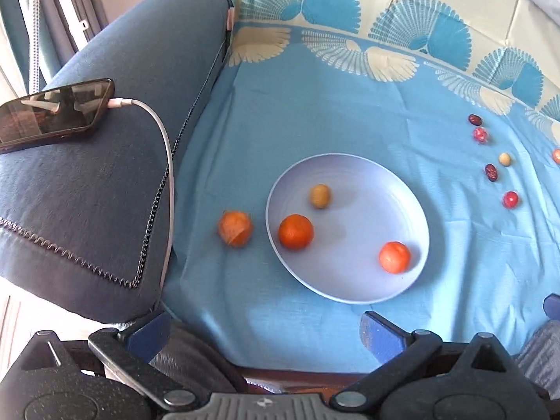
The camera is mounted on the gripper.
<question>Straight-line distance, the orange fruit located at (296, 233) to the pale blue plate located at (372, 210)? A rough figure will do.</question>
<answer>11 cm.</answer>
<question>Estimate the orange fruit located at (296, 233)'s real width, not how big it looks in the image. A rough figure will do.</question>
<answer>4 cm.</answer>
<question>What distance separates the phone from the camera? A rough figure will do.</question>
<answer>20 cm.</answer>
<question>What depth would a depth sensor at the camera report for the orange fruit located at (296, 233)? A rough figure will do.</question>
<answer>30 cm.</answer>
